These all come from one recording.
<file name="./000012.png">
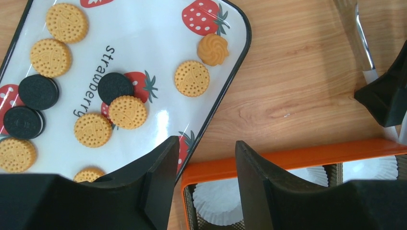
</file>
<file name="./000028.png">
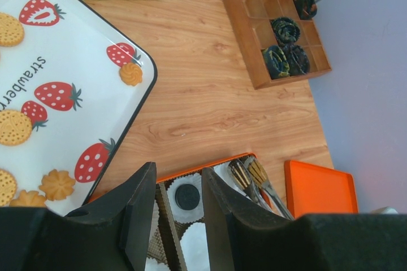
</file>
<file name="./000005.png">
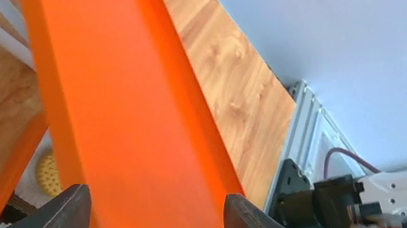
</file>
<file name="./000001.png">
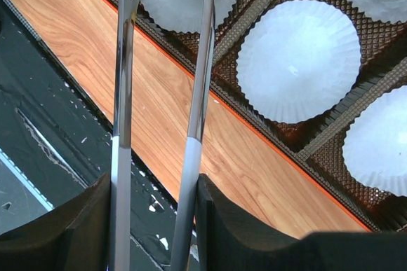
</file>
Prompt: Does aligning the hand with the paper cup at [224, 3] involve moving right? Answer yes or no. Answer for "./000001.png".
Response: Yes

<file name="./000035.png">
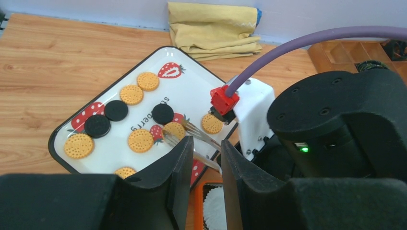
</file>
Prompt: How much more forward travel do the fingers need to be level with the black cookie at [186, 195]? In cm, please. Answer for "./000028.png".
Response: 11.5 centimetres

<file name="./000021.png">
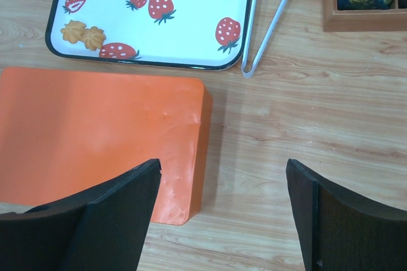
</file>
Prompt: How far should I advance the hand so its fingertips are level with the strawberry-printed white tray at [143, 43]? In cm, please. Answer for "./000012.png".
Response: 17.0 centimetres

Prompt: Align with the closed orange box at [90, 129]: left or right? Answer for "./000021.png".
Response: Left

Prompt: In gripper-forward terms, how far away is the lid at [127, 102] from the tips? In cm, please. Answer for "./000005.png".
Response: 11.9 centimetres

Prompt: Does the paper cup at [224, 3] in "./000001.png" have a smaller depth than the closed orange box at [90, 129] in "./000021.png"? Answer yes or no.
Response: Yes

